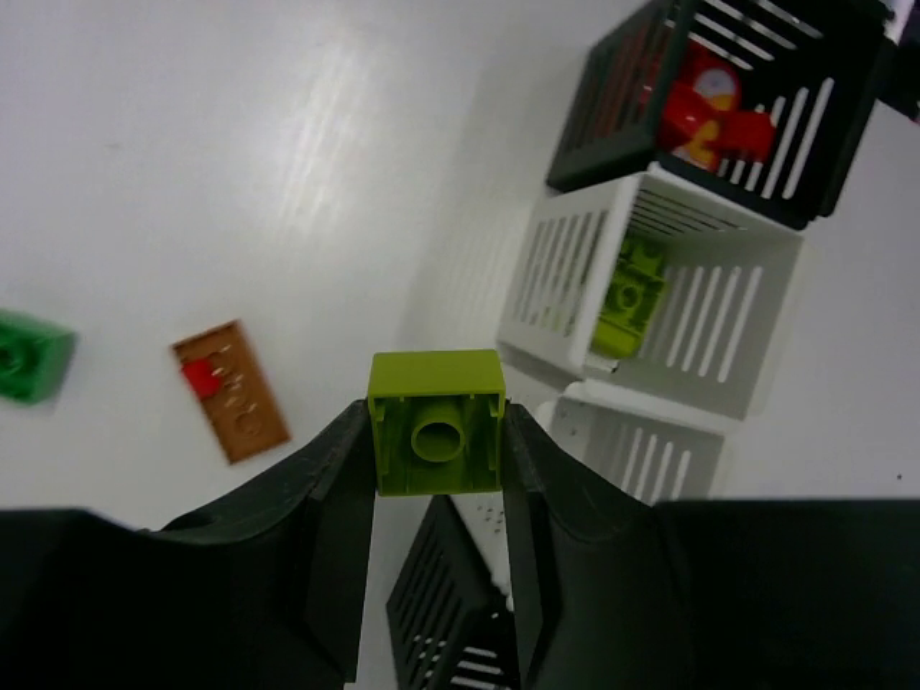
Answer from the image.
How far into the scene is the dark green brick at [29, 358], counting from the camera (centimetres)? About 23.5 centimetres.
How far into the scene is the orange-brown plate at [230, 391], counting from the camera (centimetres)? About 26.4 centimetres.
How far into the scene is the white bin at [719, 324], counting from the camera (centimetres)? About 24.7 centimetres.
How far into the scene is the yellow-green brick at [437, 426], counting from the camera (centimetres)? About 14.5 centimetres.
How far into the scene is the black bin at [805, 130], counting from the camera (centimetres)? About 23.0 centimetres.
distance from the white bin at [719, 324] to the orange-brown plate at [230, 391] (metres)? About 0.225 metres.
